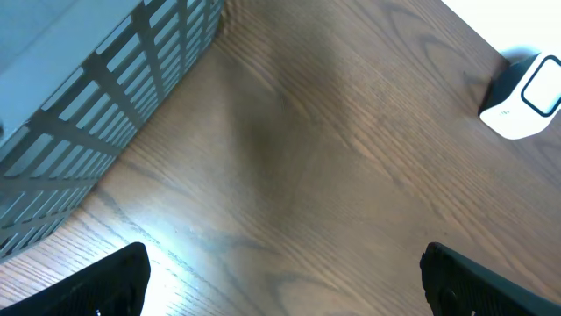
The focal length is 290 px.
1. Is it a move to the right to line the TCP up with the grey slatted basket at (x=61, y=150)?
nope
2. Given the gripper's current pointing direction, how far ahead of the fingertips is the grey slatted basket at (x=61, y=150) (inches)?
3.8 in from the fingertips.
